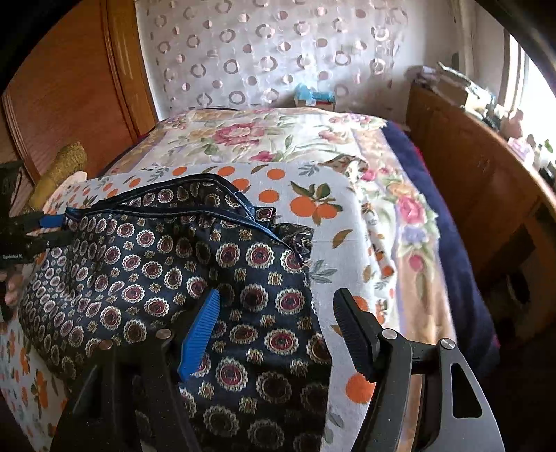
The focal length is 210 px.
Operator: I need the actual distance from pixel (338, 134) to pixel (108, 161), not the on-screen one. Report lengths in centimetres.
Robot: 121.8 cm
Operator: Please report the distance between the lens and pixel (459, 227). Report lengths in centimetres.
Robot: 99.5 cm
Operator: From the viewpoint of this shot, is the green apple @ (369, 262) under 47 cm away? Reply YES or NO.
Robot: I can't answer that: there isn't a green apple in the photo.
